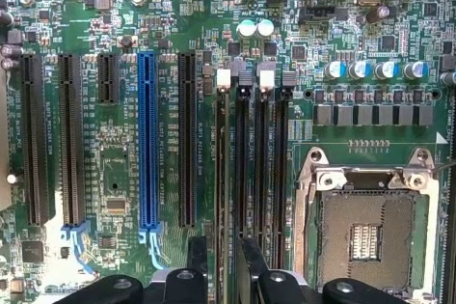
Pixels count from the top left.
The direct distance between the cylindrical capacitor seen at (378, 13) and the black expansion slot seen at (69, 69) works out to 15.4 centimetres.
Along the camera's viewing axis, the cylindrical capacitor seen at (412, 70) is 18.7 centimetres out.
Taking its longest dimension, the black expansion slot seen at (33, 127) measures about 8.6 centimetres.
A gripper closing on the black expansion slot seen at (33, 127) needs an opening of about 1.2 centimetres.
